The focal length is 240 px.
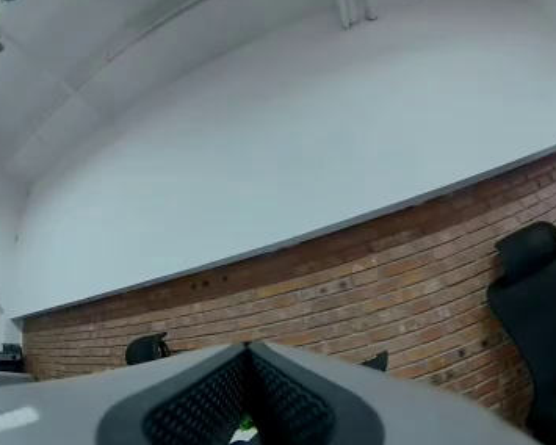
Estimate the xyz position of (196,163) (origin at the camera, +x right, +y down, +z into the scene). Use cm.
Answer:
(-45.2, -33.4, 126.9)

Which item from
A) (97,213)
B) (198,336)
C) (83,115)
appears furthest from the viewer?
(83,115)

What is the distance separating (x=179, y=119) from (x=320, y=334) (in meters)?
1.53

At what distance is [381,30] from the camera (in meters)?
1.28

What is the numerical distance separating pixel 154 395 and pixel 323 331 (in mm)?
985

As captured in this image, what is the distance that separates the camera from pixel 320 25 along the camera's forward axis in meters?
1.44

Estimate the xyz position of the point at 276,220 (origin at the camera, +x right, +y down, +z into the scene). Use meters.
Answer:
(-0.006, -0.010, 1.015)

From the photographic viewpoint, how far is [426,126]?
973 millimetres

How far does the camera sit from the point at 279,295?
103.4 centimetres

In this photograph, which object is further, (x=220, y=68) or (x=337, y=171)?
(x=220, y=68)

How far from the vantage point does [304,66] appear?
131.6 centimetres

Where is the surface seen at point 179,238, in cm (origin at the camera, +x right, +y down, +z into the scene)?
(-49.1, 8.2, 112.4)

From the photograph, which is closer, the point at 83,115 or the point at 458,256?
the point at 458,256

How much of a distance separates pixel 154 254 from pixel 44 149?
2.13 metres

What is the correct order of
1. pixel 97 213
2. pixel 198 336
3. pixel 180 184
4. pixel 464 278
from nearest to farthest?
1. pixel 464 278
2. pixel 198 336
3. pixel 180 184
4. pixel 97 213

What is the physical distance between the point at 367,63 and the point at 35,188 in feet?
11.87

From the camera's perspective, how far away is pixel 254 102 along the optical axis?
131.3 centimetres

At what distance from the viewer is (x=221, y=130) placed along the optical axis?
130.5 centimetres

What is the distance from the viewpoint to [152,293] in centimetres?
122.1

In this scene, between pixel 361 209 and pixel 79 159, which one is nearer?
pixel 361 209

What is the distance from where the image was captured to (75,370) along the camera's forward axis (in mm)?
1177

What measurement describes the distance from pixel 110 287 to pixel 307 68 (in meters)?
1.75

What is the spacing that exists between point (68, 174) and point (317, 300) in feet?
8.14
